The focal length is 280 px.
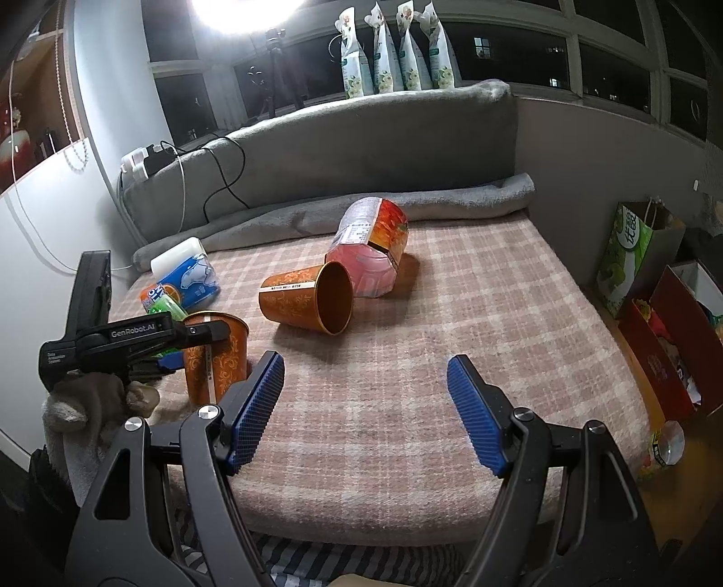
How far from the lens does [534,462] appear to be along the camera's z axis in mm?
52

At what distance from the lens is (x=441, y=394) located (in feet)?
0.686

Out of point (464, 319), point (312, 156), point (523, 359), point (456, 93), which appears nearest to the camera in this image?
point (523, 359)

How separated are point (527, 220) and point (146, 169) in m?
0.726

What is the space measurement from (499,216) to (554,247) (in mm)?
223

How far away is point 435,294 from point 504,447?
241mm

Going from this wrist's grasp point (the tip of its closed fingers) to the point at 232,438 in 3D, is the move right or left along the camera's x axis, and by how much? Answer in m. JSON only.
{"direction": "left", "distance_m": 0.040}

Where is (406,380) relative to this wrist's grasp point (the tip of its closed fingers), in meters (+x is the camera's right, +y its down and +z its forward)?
(0.036, 0.045, 0.097)

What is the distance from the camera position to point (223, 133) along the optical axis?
973 mm

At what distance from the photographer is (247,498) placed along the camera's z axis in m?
0.161

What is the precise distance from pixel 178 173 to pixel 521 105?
0.630 meters

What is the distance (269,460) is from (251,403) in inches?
6.01

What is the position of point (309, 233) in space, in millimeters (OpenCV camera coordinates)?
(-89, -85, 449)

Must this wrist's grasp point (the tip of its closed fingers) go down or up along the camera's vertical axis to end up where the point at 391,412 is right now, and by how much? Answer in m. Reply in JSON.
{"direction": "down", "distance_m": 0.065}

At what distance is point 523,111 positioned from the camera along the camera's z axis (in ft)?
1.070

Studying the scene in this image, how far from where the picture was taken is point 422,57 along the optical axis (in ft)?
1.391

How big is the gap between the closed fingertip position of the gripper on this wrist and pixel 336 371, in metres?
0.128

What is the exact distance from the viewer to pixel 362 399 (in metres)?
0.220

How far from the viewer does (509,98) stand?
31.4 centimetres

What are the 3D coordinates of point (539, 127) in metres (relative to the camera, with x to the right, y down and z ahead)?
(0.292, -0.262, 0.337)

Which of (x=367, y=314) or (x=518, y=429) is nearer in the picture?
(x=518, y=429)

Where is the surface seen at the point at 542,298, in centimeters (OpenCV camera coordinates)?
(19.3, 1.4, 25.7)

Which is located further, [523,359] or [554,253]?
[554,253]

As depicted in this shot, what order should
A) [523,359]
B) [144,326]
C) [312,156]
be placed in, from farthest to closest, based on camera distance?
[312,156]
[523,359]
[144,326]

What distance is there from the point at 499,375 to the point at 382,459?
118mm

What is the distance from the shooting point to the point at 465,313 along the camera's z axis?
10.62 inches

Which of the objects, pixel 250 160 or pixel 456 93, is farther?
pixel 250 160
